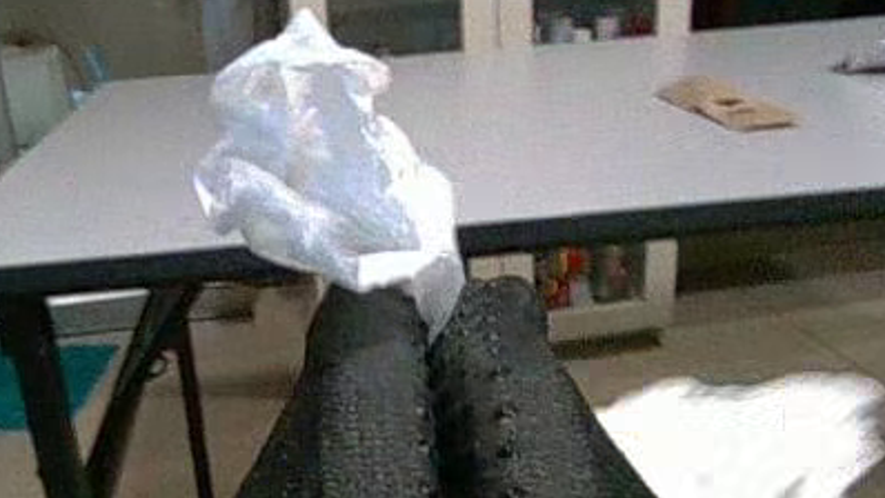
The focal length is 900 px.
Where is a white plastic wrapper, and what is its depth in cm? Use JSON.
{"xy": [316, 176], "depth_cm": 9.1}
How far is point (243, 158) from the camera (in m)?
0.096
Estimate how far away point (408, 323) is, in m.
0.081
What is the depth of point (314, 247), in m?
0.088
